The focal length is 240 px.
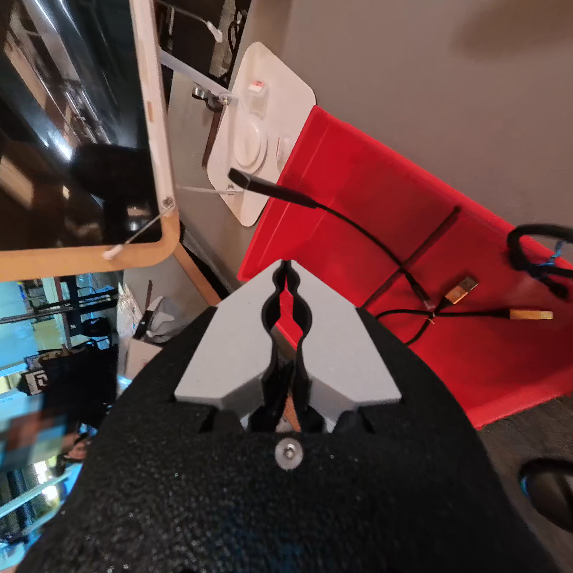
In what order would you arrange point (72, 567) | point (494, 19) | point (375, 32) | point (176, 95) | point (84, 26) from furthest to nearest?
point (176, 95) → point (375, 32) → point (84, 26) → point (494, 19) → point (72, 567)

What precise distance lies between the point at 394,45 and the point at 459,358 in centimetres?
33.6

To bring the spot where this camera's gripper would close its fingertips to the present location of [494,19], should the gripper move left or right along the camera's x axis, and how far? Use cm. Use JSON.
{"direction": "right", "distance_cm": 17.1}

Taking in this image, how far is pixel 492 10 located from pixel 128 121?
1.130 ft

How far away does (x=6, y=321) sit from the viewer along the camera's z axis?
1.191 meters

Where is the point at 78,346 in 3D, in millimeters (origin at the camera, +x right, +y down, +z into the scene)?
(-3091, 897, 3569)

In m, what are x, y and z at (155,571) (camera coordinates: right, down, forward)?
(-0.020, 0.043, 0.036)

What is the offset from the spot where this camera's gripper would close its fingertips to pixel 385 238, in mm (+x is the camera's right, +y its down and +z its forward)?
(118, -42, 136)

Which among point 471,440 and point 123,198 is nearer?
point 471,440

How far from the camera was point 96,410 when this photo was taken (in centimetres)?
179.9

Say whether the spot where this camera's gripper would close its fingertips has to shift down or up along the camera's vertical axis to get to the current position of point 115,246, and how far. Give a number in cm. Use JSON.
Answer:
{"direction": "up", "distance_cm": 2.9}

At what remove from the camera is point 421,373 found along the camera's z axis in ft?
0.232

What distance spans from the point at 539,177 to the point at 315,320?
0.252 meters

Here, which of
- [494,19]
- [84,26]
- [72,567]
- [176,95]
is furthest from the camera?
[176,95]

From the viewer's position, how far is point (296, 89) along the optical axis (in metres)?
0.319

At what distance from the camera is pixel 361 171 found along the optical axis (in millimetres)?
289

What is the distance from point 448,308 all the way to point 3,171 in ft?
1.488

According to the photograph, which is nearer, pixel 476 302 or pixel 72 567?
pixel 72 567

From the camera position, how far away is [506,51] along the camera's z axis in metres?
0.198

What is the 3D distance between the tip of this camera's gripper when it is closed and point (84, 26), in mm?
299

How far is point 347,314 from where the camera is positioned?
0.304 ft

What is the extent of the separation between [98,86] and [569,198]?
0.432m

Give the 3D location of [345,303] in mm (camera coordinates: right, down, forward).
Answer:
(24, 7, 98)

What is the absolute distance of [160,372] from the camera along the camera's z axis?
0.230 ft

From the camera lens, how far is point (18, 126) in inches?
8.47

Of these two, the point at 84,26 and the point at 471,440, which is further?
the point at 84,26

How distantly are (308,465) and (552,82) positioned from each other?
31.2 centimetres
